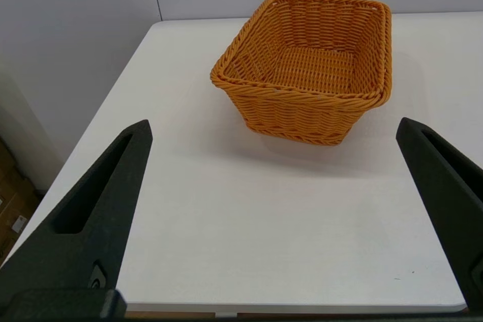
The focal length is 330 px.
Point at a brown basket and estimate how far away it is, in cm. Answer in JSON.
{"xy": [301, 71], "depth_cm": 51.8}
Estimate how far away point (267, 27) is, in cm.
49.3
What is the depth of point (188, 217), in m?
0.328
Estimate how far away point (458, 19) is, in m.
0.657
